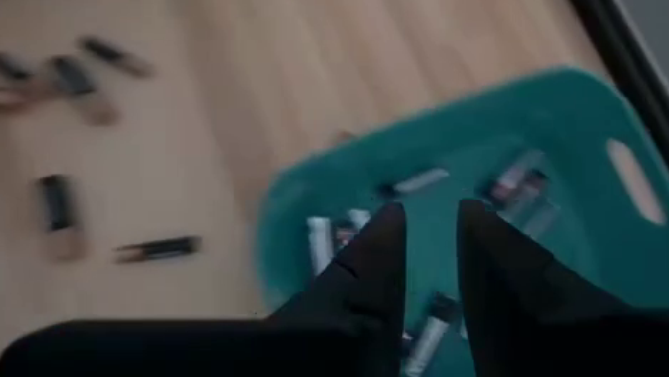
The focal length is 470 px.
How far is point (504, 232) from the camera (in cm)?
8.4
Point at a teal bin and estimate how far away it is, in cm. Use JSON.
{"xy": [557, 113], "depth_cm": 27.5}
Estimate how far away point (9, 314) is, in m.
0.254
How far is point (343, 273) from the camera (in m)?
0.070
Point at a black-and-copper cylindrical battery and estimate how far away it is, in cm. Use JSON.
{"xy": [74, 82], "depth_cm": 27.8}
